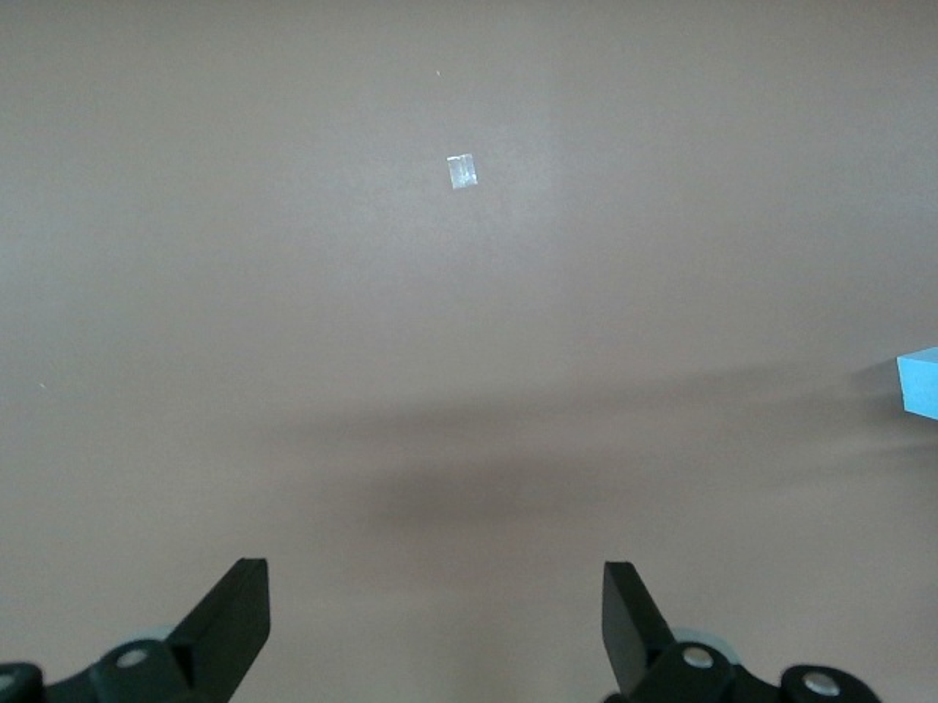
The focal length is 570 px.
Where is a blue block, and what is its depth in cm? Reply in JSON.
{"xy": [916, 366], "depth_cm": 56.4}
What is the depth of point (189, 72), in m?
0.53
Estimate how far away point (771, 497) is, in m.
0.61
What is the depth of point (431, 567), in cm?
61.2
